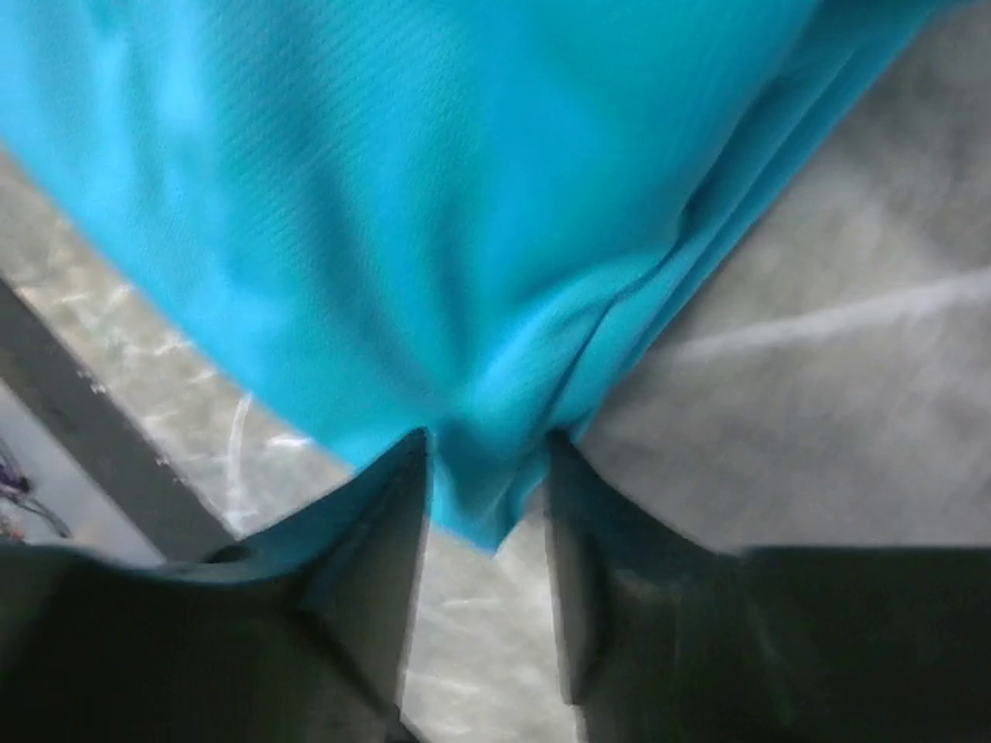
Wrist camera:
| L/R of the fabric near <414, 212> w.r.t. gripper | left |
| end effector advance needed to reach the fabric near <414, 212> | 0.4 in |
